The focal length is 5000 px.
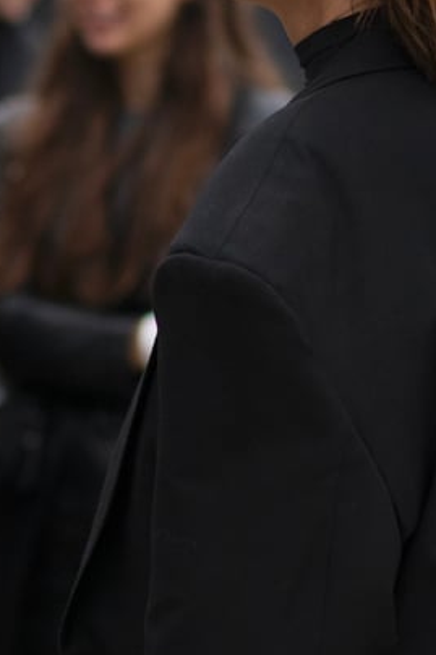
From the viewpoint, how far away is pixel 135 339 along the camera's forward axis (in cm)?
794

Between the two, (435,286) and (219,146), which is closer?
(435,286)

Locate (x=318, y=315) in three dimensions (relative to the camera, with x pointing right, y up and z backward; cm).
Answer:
(8, 1, -407)

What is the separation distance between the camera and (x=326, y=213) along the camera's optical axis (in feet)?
13.7

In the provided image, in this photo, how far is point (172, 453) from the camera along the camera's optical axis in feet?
13.5

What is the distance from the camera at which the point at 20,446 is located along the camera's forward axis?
8680 mm

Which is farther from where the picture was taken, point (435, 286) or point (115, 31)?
point (115, 31)

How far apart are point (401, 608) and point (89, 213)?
13.8 ft

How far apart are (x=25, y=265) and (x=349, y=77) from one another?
4.09m

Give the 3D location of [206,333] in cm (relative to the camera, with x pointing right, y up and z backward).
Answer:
(-1, 0, -407)

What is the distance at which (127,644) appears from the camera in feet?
14.6

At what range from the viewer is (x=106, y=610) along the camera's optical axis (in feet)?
14.7

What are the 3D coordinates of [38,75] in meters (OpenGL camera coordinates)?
(-0.33, 0.46, -9.06)

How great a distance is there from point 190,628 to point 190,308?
261 millimetres

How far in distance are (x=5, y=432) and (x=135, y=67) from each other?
68 centimetres

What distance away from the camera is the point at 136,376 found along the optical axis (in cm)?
791

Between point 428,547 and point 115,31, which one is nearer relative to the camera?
point 428,547

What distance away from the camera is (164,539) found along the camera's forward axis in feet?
13.4

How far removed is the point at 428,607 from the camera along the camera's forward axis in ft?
13.8

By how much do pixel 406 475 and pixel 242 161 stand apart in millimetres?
338

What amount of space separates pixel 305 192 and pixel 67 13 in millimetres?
4653
